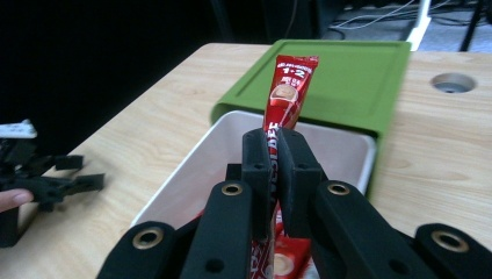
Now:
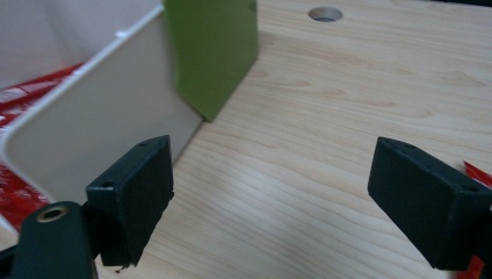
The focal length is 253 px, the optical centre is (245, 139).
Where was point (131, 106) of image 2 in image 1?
hidden
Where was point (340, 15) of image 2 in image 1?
[472, 83]
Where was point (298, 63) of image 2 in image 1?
[443, 149]
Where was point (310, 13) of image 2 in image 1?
[433, 81]
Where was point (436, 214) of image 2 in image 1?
on the gripper
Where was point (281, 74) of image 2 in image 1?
[427, 165]
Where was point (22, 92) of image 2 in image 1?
hidden
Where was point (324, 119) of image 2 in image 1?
out of view
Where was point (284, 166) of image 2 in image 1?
out of view
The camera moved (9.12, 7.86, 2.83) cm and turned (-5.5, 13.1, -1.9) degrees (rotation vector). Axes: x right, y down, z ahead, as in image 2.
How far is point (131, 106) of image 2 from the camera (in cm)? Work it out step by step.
Same point in image 1: hidden, so can't triangulate
Estimated depth ≈ 15.0 cm
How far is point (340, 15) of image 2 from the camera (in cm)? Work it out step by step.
Same point in image 1: (472, 83)
Lens distortion: small
Corrected for the turn = (472, 83) rotated by (5.5, -13.1, 1.9) degrees = (389, 73)
Disparity in y = 73 - 15 = 58 px
Pixels from centre = 73 - 139 = -66 px
Depth = (focal length * move down - pixels from centre * move ahead) / disparity = (253 * 7.86 - (-66) * 2.83) / 58 = (1988.58 - (-186.78)) / 58 = 2175.36 / 58 = 37.5 cm
